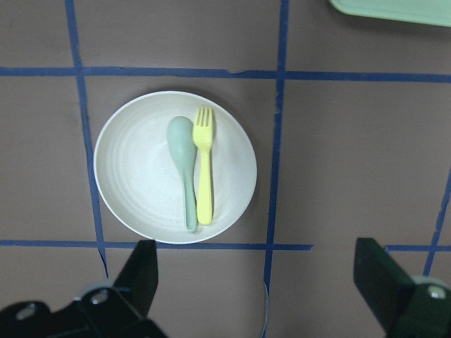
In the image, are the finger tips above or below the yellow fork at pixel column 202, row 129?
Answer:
Below
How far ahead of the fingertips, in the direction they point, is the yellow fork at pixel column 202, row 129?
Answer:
24.8 cm
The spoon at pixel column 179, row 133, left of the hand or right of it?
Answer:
Left
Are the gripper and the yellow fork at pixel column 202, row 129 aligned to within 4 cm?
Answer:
No
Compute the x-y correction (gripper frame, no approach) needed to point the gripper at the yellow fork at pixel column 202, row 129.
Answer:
5.2 cm left and 3.4 cm up
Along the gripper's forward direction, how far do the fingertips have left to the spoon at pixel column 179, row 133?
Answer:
25.5 cm
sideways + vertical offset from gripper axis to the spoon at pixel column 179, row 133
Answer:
8.1 cm left and 2.9 cm up
